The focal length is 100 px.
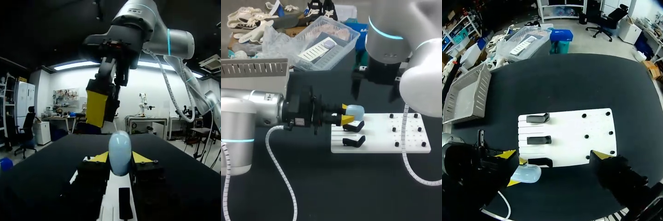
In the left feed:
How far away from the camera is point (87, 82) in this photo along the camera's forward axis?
325.4cm

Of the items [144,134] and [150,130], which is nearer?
[144,134]

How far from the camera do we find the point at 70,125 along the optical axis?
10.102 feet

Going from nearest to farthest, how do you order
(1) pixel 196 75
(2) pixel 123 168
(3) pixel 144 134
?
1. (2) pixel 123 168
2. (3) pixel 144 134
3. (1) pixel 196 75

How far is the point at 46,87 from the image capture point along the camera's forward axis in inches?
128.73

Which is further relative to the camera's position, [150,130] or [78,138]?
[150,130]

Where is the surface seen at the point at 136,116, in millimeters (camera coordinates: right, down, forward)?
(730, 157, 2613)

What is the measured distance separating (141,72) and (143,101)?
1193 mm

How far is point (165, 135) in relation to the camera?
2394 millimetres

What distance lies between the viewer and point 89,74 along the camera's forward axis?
326.8 cm

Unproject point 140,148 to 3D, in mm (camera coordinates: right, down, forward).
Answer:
(145, 189, 440)

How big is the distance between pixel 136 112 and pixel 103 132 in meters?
1.252

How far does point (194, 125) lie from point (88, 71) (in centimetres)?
424.0

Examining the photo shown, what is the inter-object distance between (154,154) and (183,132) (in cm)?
367.7

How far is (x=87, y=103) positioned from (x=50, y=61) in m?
4.114

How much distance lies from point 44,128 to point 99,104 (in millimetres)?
2902

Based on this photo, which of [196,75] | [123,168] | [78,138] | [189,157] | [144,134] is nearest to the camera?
[123,168]

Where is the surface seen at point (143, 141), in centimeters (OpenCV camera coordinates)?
(20.1, 18.7, 54.6)

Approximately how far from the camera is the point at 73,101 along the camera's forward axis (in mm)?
3253

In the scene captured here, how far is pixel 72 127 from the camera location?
10.094 feet

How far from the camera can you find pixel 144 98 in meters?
2.654

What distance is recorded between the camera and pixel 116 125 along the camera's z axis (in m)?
3.113
